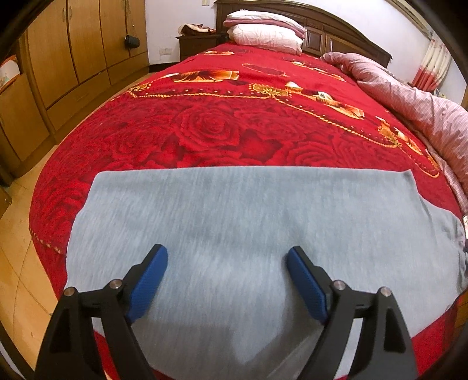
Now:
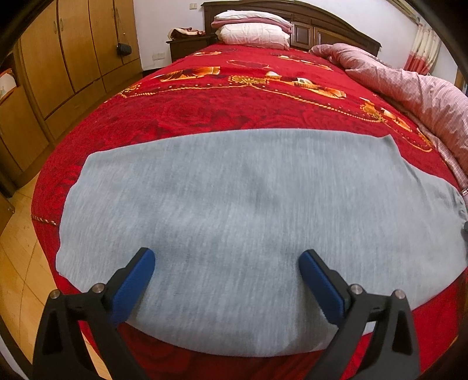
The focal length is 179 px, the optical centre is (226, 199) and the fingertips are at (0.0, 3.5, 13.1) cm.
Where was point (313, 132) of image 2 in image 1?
[350, 172]
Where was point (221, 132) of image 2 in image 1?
[259, 167]
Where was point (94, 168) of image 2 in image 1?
[103, 192]
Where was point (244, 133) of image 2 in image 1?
[284, 171]
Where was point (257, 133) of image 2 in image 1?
[298, 172]
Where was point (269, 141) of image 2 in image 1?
[309, 182]
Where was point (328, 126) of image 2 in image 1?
[356, 156]
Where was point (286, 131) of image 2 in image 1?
[325, 172]
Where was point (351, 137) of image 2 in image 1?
[380, 176]
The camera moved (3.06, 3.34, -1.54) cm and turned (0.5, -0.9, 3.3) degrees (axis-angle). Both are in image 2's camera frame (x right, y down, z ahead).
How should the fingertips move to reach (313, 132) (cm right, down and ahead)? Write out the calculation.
Match in image 1: (350, 172)
Lens distortion: too large to triangulate
Depth by eye ~ 14.8 cm
Right of the camera ~ 8.4 cm
Down from the camera ~ -6.4 cm
From the fingertips = (right, down, depth) - fingertips = (8.4, -6.4, 14.8) - (0.0, 3.5, 13.1) = (8.4, -9.9, 1.7) cm
Between the fingers? no
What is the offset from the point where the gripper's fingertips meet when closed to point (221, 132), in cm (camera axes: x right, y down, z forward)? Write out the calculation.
Match in image 1: (259, 167)
Lens distortion: small
With the camera's turn undone = (259, 167) rotated by (-0.5, 0.9, -3.3) degrees = (260, 167)
Disparity in x = 260 - 221 = 39 px
Pixels from centre = 260 - 226 = 34 px
Depth = (focal length * move right - pixels from centre * move ahead) / disparity = (179 * 3.06 - 34 * (-1.54)) / 39 = (547.74 - (-52.36)) / 39 = 600.1 / 39 = 15.4 cm
Right of the camera ~ -0.4 cm
Down from the camera ~ -6.1 cm
From the fingertips = (right, down, depth) - fingertips = (-0.4, -6.1, 15.4) - (0.0, 3.5, 13.1) = (-0.4, -9.6, 2.3) cm
Between the fingers? no
